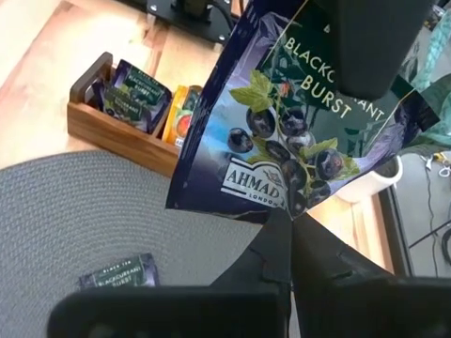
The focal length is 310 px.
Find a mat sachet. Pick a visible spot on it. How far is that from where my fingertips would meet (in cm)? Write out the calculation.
Where the fingertips would meet: at (288, 222), depth ≈ 10.9 cm
Mat sachet: at (121, 272), depth ≈ 27.5 cm
Forward = object depth - fingertip depth = 27.5 - 10.9 = 16.6 cm
Right of the fingertips ≈ -13.5 cm
Down from the fingertips ≈ 7.4 cm
Distance = √(forward² + right² + down²) = √(16.6² + (-13.5)² + 7.4²) = 22.6 cm
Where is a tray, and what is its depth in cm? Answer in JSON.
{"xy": [115, 127], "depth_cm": 30.3}
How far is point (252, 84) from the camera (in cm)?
9.5
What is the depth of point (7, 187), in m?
0.273
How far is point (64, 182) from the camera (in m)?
0.296
